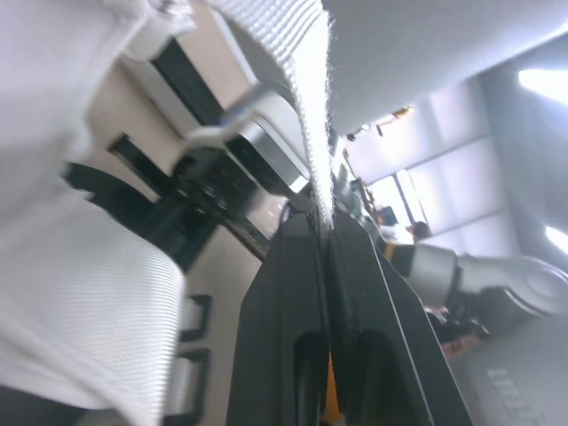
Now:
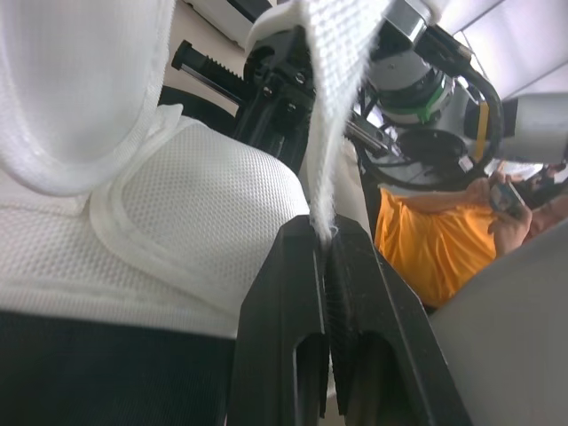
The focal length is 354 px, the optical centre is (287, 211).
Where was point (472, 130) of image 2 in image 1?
hidden
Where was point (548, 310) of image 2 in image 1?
out of view
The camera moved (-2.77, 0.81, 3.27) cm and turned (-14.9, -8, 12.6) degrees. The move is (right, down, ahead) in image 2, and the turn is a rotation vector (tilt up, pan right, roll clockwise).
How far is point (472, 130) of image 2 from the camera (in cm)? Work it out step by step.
Match in image 1: hidden, so can't triangulate
Estimated depth ≈ 30.8 cm
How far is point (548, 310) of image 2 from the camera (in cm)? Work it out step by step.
Match in image 1: out of view, so can't triangulate
Estimated depth ≈ 26.7 cm
